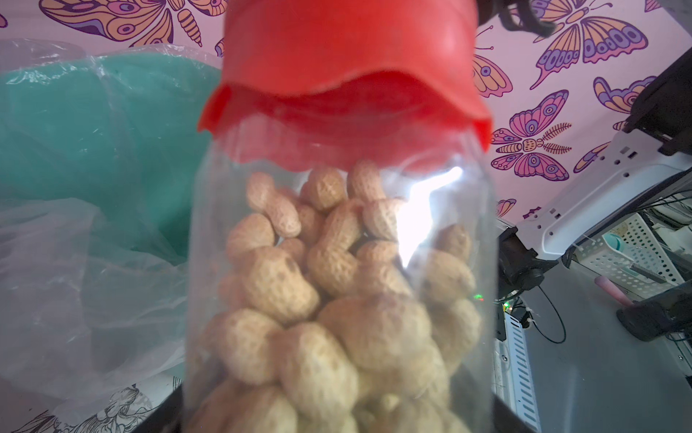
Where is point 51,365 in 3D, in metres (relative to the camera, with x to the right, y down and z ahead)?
(-0.110, 0.052, 0.087)

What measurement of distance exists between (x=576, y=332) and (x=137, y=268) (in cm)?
76.8

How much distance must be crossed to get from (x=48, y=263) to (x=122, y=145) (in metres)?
0.205

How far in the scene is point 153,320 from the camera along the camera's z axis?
103 millimetres

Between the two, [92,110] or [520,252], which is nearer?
[92,110]

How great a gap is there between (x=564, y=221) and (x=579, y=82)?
13.85 inches

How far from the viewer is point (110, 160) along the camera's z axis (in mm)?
231

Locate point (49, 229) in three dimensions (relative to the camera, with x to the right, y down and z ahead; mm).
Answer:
(-123, 5, 95)

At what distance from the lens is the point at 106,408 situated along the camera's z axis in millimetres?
249

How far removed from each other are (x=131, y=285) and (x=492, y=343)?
534 mm

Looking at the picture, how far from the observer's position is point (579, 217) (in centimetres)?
37.1

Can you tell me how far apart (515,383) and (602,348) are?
0.923 feet

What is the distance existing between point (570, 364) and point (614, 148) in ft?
1.279

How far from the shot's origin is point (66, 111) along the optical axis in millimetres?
183

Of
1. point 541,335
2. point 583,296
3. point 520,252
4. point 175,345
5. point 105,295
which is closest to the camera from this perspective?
point 105,295

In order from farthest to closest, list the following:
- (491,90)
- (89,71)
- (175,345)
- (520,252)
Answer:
(491,90), (520,252), (89,71), (175,345)

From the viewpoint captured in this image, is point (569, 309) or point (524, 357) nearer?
point (524, 357)

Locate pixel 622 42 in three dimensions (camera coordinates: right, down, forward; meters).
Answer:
(0.525, -0.309, 0.490)

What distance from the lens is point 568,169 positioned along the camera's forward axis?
2.103 ft

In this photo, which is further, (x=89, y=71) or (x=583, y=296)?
(x=583, y=296)

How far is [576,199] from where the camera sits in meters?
0.372

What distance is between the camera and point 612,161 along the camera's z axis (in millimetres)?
338

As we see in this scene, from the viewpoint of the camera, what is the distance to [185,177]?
316 mm
